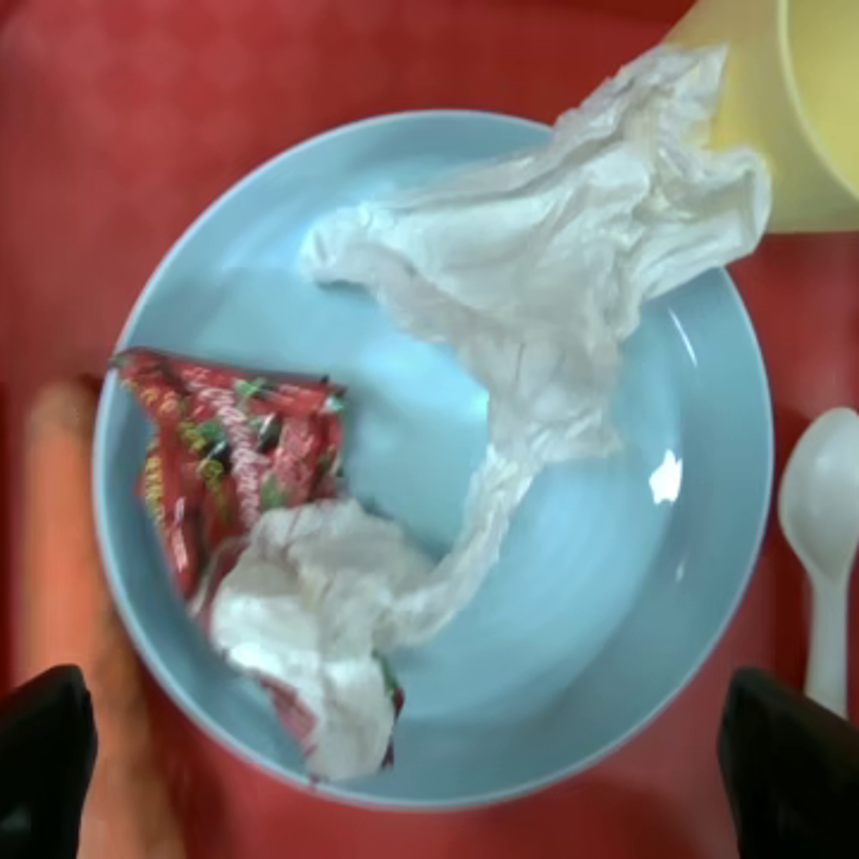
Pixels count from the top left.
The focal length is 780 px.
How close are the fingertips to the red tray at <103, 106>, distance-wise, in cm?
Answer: About 17.3 cm.
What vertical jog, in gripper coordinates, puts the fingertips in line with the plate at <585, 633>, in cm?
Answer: The up/down move of the end effector in its own frame that lines it up with the plate at <585, 633> is 8.7 cm down.
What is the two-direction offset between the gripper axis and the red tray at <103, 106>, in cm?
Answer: It's 7.8 cm to the left and 6.0 cm up.
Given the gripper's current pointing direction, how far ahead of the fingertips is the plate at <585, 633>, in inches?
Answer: Roughly 4.5 in.
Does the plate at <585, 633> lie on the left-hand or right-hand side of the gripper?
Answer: My answer: right.
